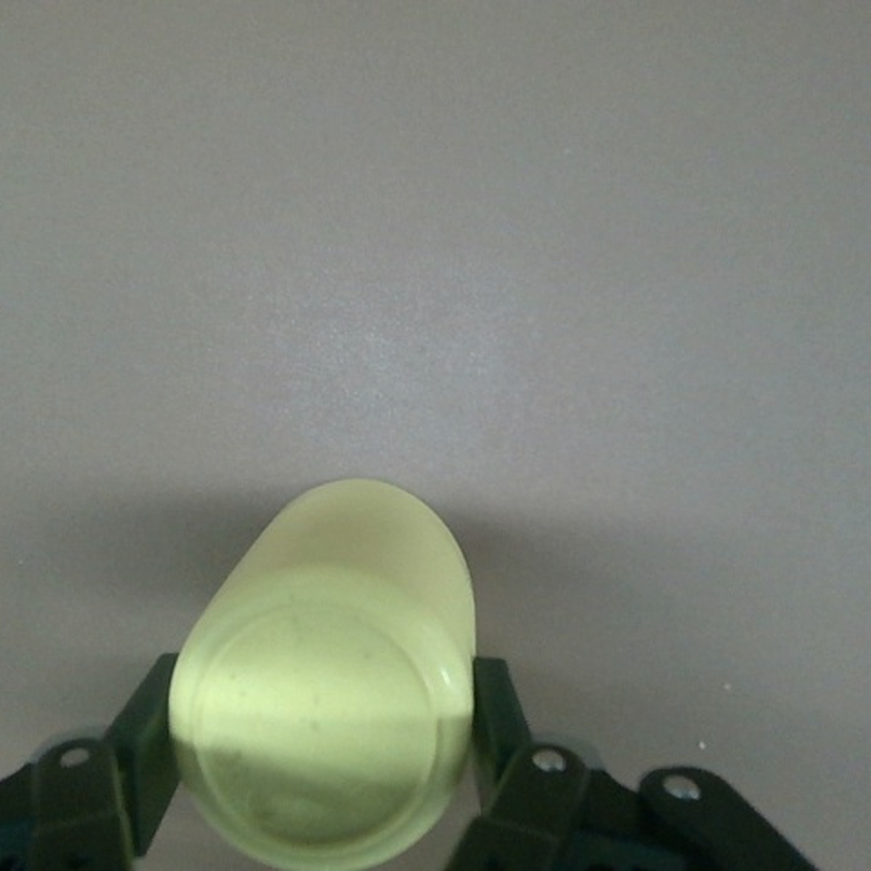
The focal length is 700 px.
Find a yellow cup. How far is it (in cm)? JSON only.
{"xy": [320, 690], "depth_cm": 12.3}
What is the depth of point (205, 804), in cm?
12.6
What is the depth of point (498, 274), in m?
0.204
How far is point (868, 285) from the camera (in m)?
0.200
